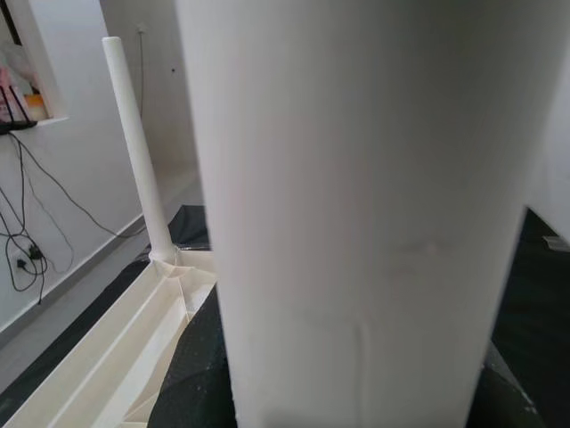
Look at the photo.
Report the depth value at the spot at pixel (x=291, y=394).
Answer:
around 71 millimeters
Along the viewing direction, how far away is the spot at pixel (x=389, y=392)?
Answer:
around 69 millimeters
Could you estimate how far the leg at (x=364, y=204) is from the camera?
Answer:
around 55 millimeters
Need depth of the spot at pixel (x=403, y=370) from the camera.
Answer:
around 67 millimeters
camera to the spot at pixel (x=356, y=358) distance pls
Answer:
around 67 millimeters
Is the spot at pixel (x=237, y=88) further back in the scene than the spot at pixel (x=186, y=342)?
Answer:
no
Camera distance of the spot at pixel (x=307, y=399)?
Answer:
around 71 millimeters
